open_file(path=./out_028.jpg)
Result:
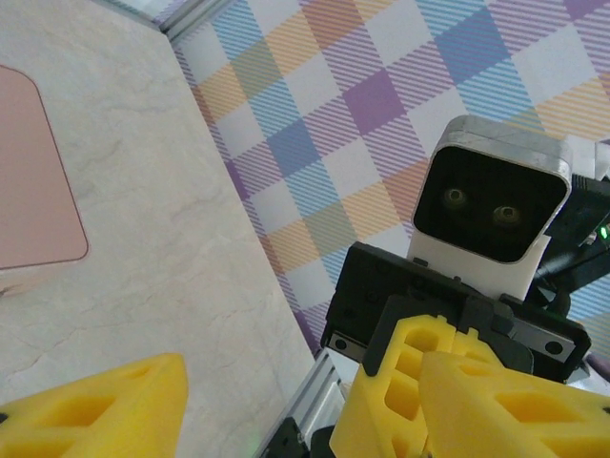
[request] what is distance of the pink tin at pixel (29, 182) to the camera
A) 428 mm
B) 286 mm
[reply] B)
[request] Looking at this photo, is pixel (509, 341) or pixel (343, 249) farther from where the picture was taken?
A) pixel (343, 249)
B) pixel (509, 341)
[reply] A)
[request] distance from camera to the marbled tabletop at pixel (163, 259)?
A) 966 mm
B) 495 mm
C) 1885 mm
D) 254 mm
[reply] B)
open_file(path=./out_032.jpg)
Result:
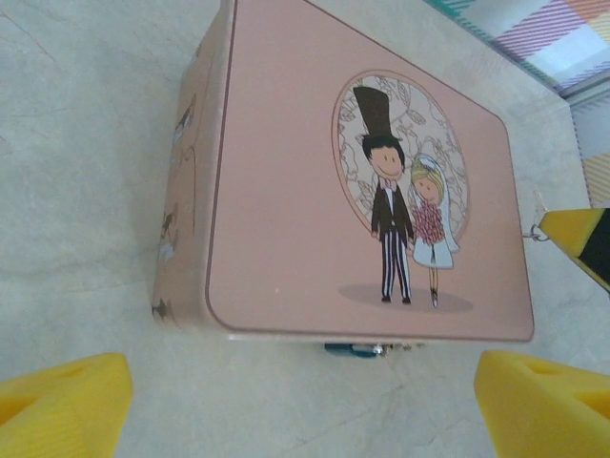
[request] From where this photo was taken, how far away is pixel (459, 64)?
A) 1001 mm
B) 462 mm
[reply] B)
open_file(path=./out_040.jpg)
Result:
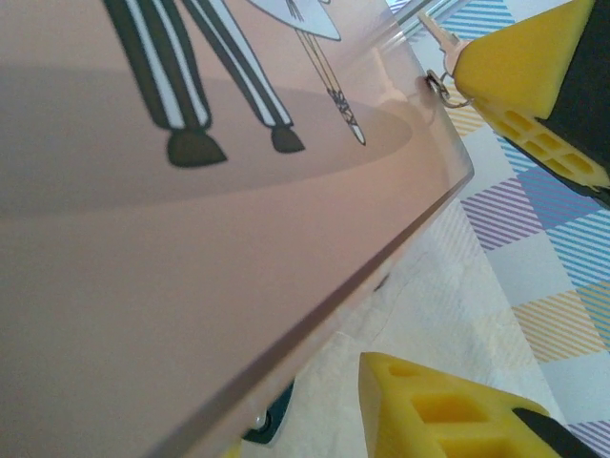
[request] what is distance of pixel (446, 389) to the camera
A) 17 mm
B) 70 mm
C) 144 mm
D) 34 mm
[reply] B)
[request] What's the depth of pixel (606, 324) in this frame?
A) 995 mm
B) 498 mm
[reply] B)
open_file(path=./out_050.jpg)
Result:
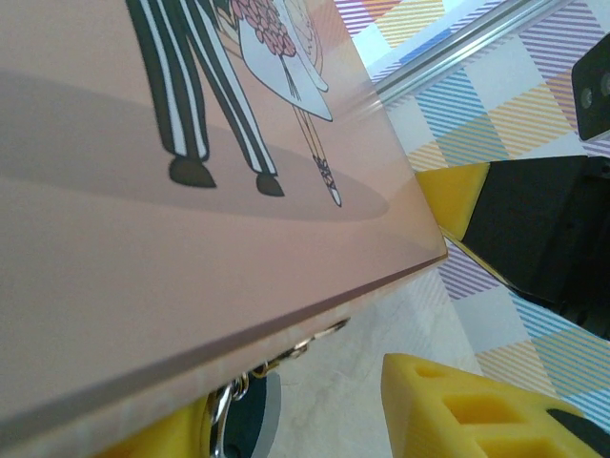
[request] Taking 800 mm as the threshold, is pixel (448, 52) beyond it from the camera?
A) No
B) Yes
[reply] A)
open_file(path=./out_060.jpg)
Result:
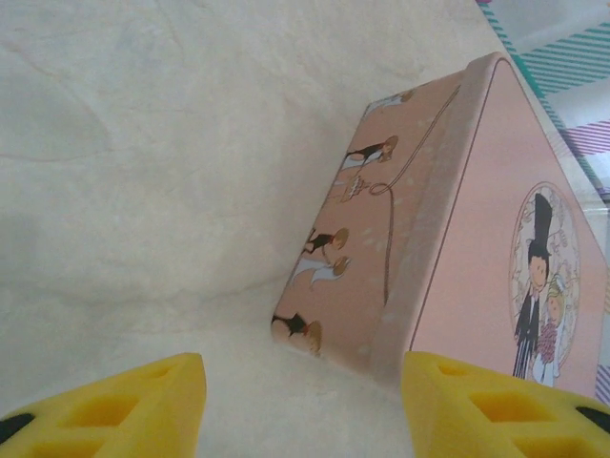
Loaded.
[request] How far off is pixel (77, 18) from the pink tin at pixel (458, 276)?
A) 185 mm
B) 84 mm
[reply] A)
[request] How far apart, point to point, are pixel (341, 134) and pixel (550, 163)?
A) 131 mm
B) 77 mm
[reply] A)
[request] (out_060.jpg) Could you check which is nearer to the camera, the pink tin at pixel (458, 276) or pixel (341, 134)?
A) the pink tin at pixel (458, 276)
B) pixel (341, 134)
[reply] A)
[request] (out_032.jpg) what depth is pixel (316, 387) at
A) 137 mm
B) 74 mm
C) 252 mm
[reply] C)
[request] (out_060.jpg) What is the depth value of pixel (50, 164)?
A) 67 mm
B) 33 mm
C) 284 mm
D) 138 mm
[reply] D)
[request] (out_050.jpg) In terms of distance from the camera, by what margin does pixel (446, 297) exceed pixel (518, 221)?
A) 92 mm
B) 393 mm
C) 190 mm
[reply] B)
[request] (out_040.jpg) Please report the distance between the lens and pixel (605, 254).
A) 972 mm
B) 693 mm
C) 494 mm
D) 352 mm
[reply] C)
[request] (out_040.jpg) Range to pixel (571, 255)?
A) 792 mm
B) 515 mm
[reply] B)
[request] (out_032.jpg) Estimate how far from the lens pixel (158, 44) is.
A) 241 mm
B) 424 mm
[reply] A)
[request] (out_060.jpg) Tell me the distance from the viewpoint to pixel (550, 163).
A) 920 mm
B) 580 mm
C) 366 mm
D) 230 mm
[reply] D)
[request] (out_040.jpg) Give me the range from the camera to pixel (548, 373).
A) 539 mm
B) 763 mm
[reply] A)
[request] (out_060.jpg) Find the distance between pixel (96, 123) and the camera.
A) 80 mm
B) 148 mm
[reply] B)
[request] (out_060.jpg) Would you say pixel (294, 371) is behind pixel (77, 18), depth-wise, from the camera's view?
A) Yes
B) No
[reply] A)
